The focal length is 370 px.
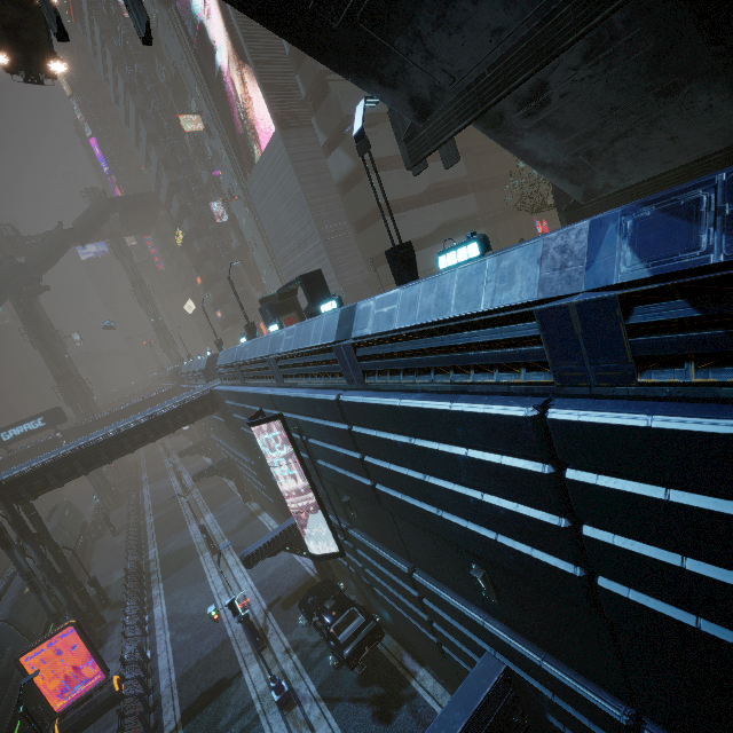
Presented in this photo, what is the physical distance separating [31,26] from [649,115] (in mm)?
18535

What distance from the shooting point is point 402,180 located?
2709 centimetres

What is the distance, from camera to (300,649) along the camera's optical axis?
1723cm

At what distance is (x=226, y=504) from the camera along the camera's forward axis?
3628 cm

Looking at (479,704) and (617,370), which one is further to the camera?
(479,704)

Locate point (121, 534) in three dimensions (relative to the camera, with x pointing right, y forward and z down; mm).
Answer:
(-26020, 39000, 17855)

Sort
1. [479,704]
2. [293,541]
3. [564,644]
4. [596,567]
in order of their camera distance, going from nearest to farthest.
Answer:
[596,567] → [564,644] → [479,704] → [293,541]

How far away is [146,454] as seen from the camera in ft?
247

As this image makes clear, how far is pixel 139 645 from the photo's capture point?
19.8 m

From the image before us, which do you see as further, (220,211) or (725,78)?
(220,211)

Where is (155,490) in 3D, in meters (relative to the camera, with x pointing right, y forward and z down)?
(-28.38, 49.22, 16.69)

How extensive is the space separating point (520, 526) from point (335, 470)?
24.5 ft

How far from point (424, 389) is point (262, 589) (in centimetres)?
2106

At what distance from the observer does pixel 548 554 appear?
6.21 metres

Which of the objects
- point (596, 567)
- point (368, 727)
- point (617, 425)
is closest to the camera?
point (617, 425)

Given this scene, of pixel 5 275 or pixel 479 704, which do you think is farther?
pixel 5 275

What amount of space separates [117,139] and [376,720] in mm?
90005

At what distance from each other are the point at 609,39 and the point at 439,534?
10.9 m

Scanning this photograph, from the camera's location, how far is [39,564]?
2127 centimetres

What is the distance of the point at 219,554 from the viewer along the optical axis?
56.6 feet

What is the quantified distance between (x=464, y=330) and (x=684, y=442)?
324 cm

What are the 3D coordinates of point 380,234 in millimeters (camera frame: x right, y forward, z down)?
(1052, 26922, -9717)

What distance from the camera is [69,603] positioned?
21906 millimetres
